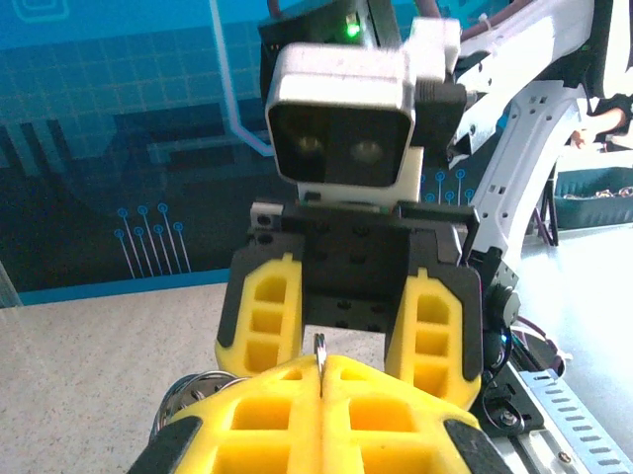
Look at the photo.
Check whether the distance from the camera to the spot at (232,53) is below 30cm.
no
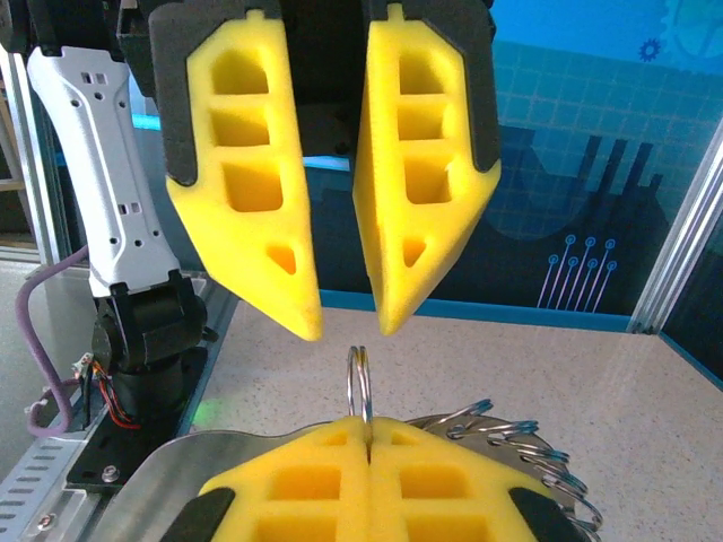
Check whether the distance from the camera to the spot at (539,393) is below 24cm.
no
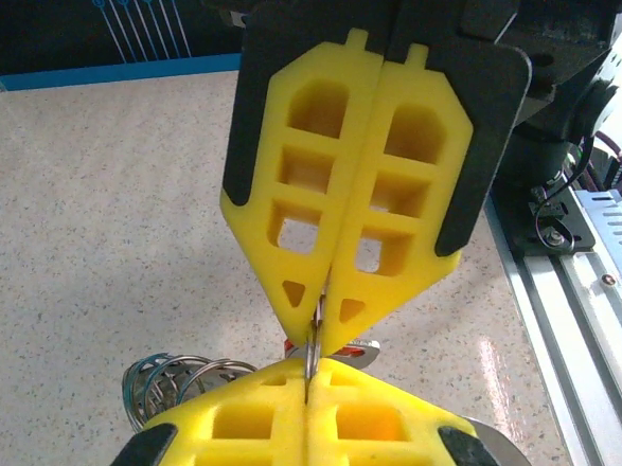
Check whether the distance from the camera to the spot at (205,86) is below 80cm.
yes
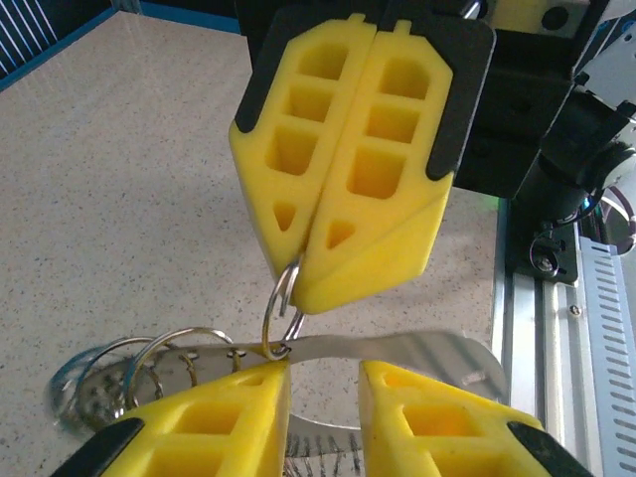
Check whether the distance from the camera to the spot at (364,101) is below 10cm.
yes
